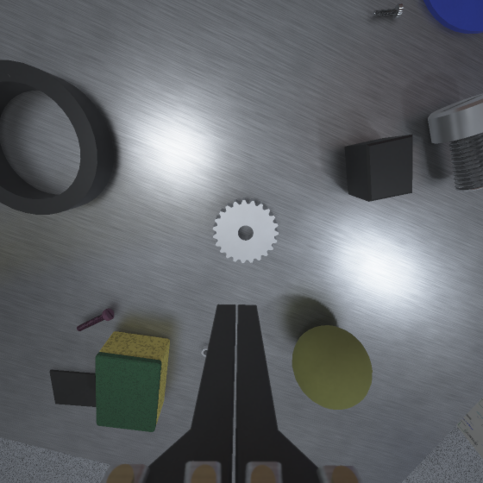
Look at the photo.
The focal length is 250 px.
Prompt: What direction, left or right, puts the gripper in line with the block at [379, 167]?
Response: right

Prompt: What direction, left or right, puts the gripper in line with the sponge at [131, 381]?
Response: left

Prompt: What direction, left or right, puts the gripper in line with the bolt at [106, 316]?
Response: left

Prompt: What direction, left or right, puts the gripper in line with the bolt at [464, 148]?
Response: right

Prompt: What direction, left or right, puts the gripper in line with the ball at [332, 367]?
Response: right

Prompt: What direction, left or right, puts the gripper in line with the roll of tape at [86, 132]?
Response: left

